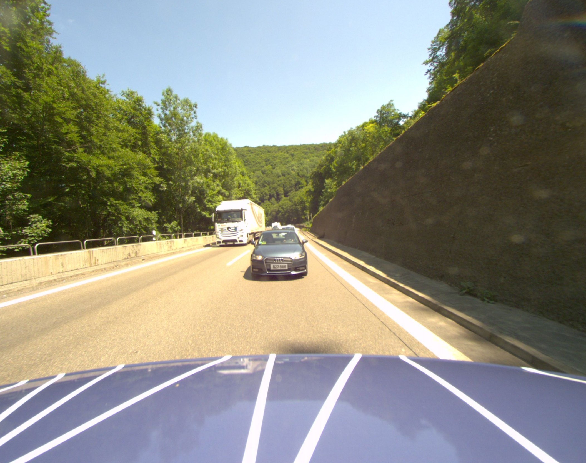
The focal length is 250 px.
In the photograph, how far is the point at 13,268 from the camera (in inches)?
264

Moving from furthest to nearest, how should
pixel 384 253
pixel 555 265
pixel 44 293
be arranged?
pixel 384 253 > pixel 44 293 > pixel 555 265

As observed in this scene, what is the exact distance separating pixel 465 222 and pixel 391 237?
3.53 metres

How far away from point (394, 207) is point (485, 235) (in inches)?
176

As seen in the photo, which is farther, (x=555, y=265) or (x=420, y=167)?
(x=420, y=167)

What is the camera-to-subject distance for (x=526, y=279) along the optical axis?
397cm

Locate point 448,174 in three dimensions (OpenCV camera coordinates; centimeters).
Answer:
(376, -141, 651)

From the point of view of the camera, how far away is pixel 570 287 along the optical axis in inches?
134

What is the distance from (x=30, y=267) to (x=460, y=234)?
1176 centimetres

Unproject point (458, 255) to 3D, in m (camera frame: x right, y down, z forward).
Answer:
(3.34, 0.48, 5.46)

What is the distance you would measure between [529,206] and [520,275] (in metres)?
1.09

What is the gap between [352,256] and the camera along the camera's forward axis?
11.5 m

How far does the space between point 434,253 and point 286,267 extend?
3836 millimetres

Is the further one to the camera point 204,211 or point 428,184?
point 204,211

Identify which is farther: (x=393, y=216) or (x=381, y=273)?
(x=393, y=216)

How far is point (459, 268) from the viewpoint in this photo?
5.33 meters

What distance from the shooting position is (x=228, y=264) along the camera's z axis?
37.2ft

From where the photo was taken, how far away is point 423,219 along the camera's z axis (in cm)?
718

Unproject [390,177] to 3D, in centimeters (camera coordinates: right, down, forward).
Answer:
(388, -221, 1054)

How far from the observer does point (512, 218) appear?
175 inches

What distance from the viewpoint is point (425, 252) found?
6.67m

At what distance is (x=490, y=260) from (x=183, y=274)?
29.0ft

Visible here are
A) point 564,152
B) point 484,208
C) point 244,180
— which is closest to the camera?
point 564,152
